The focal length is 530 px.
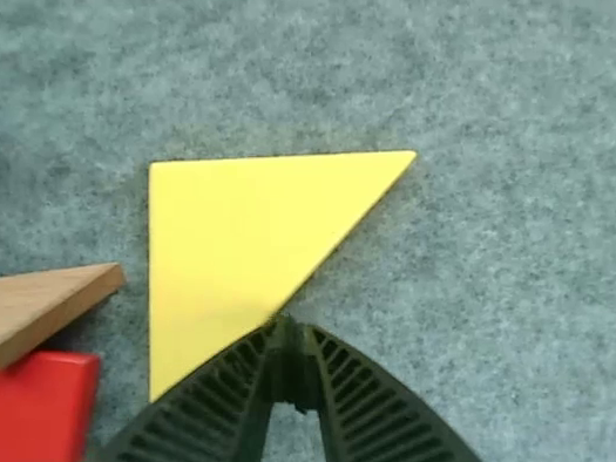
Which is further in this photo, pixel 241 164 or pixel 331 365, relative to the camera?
pixel 241 164

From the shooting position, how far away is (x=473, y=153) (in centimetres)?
14.6

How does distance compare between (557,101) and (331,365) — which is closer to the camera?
(331,365)

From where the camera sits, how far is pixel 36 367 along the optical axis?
127 mm

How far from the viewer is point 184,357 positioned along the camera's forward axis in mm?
127

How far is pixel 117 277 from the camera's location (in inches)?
5.45

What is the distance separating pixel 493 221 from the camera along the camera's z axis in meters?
0.142

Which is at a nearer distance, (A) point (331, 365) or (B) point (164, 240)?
(A) point (331, 365)

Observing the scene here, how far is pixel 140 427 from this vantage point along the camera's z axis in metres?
0.087

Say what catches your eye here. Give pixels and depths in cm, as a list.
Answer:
- brown triangle [24, 307]: 12.5 cm
- big red triangle [6, 426]: 12.5 cm
- big yellow triangle [246, 239]: 13.1 cm

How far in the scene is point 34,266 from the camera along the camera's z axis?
142mm

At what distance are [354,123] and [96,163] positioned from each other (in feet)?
0.233

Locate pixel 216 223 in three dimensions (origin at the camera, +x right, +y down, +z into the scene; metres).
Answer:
(-0.023, -0.002, 0.132)

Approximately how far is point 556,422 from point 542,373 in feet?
0.041

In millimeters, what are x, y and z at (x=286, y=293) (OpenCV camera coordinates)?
(-5, 15, 128)

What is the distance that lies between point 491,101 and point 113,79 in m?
0.106

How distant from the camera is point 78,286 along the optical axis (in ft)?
0.427

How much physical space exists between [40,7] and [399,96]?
0.345ft
